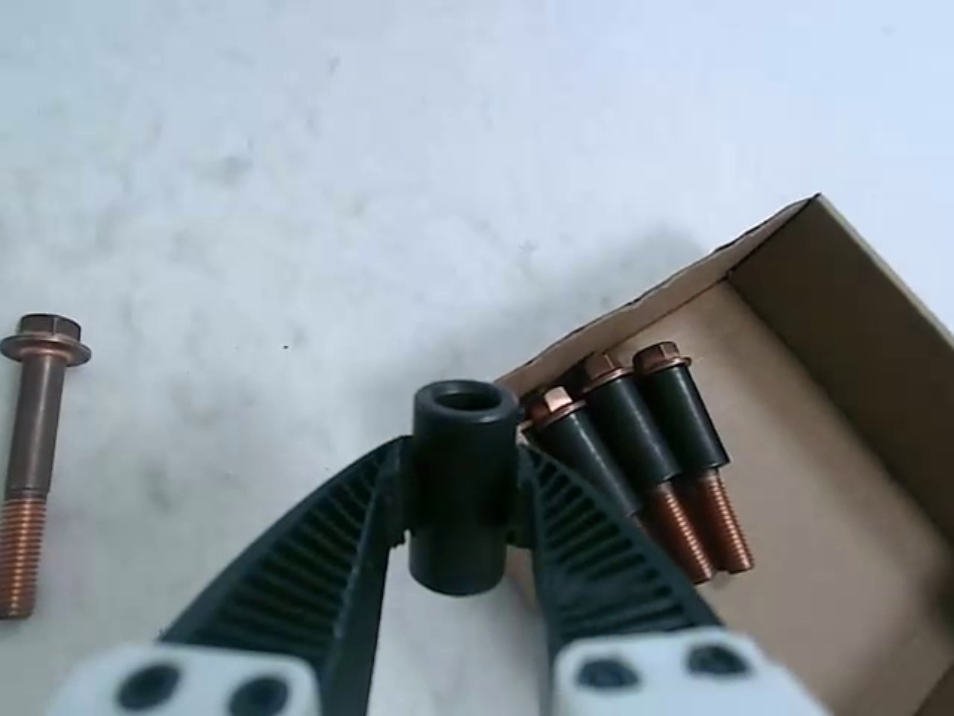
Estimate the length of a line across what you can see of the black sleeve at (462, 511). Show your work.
Real size ≈ 4.1 cm
Opposite edges: (459, 596), (467, 381)
Size in pixels = sqrt((467 - 459)^2 + (596 - 381)^2) = 215 px
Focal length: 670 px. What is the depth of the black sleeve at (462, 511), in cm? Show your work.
Depth = focal length * real size / size in pixels = 670 * 4.1 / 215 = 12.8 cm
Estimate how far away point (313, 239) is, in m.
0.231
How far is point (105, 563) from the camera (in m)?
0.175
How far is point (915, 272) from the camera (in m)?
0.302
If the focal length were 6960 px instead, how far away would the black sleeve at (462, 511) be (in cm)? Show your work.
Depth = focal length * real size / size in pixels = 6960 * 4.1 / 215 = 132.7 cm
